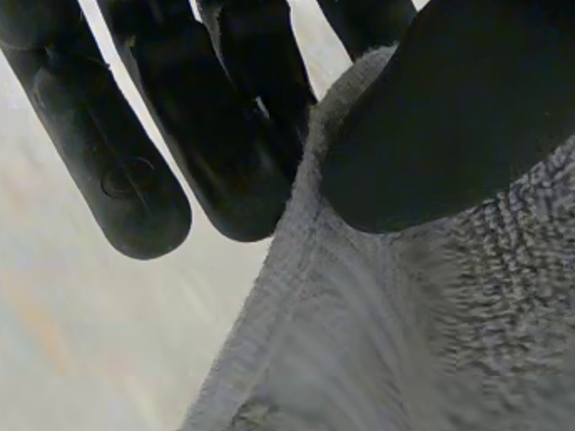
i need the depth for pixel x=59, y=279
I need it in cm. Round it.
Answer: 61
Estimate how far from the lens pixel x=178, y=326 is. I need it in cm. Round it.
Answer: 58
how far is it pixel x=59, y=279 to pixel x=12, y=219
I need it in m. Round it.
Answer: 0.08
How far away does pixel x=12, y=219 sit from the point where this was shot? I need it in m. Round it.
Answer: 0.63
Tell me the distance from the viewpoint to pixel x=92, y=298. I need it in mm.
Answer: 596
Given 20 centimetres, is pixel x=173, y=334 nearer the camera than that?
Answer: No
